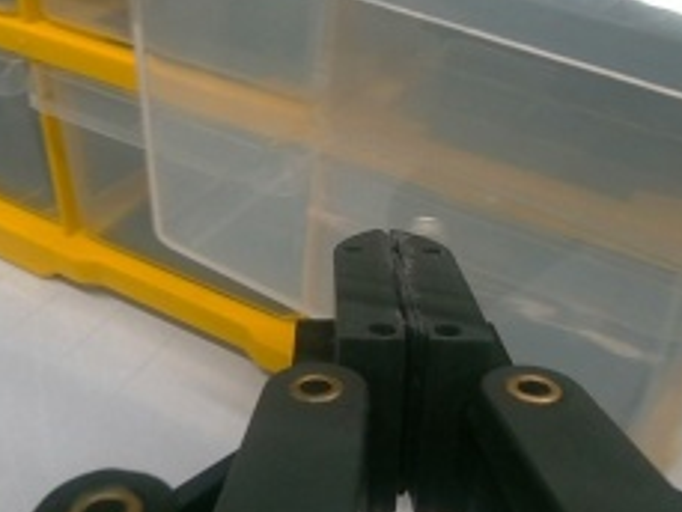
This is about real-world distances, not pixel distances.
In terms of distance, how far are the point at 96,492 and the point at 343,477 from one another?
0.076 feet

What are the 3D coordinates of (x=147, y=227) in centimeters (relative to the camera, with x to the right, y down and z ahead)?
(-8.0, -1.2, 26.8)

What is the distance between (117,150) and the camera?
0.819 feet

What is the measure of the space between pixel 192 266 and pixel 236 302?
0.078 ft

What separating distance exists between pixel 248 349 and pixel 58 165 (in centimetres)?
10.9

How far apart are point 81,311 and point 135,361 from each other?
41 millimetres

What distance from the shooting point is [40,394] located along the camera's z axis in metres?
0.251

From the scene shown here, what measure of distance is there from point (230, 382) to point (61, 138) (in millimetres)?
120

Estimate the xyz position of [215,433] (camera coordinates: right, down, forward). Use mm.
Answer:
(-48, 68, 246)

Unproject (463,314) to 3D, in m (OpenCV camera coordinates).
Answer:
(0.017, 0.008, 0.089)

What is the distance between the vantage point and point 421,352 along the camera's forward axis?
0.084 m

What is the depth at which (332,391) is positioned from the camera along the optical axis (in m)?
0.074

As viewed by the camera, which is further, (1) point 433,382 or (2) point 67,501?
(1) point 433,382

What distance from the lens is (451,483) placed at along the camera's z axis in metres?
0.085

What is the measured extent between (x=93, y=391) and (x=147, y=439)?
3.3 cm

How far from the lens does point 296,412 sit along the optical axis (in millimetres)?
70

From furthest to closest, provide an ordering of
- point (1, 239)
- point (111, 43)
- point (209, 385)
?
point (1, 239) → point (209, 385) → point (111, 43)

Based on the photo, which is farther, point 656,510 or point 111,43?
point 111,43

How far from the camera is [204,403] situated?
0.842 ft

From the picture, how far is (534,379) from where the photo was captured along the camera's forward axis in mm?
77

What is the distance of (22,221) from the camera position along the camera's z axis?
29.4 cm

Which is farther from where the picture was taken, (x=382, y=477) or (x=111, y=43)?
(x=111, y=43)

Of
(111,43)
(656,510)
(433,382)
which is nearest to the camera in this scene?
(656,510)
